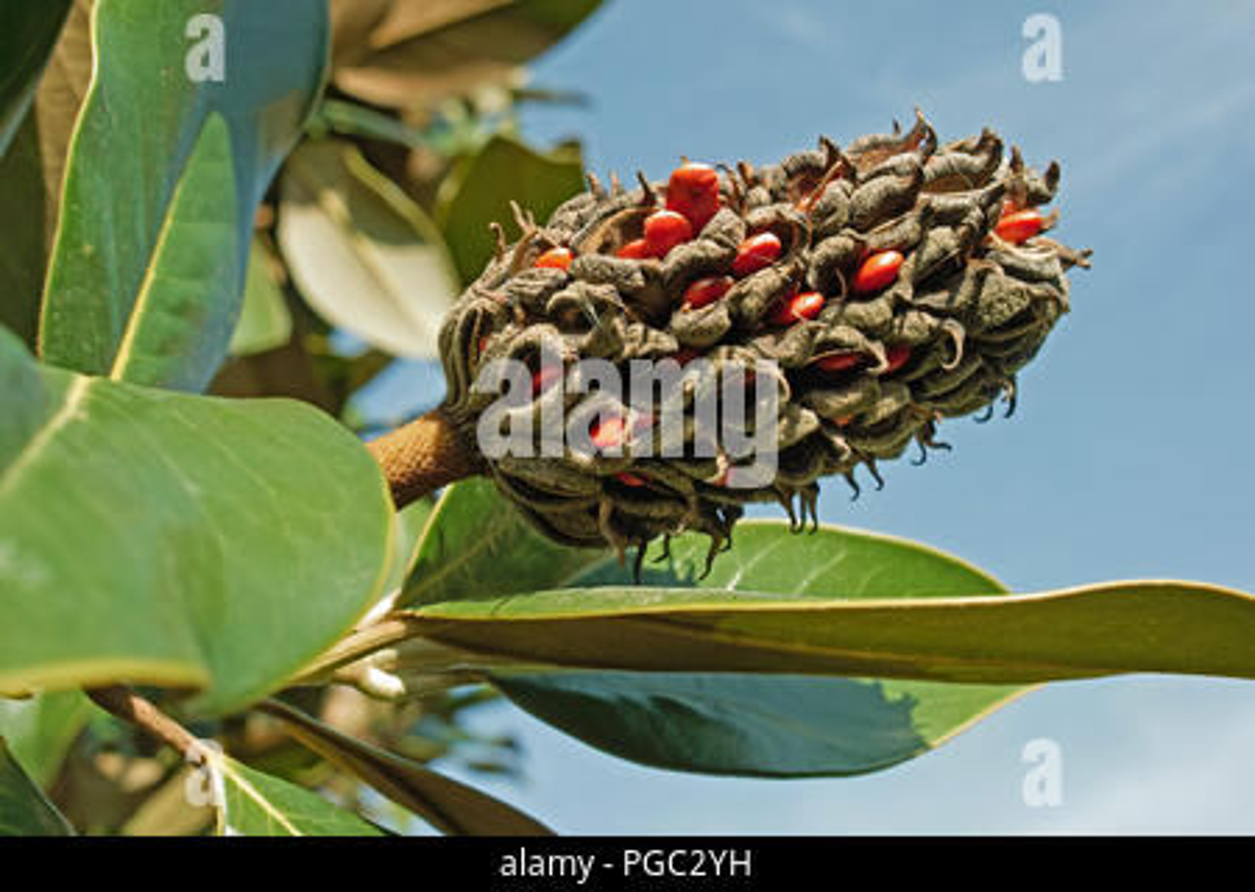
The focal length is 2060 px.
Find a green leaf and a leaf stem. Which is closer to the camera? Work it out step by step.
Green leaf: at (706, 703), depth ≈ 34.0 cm
Leaf stem: at (146, 717), depth ≈ 29.4 cm
Compare the depths: 29.4 < 34.0
Closer to the camera: leaf stem
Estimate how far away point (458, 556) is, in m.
0.33
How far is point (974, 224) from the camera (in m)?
0.28
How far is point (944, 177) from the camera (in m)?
0.28
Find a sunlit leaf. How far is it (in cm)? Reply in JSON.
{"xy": [411, 781], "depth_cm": 33.1}
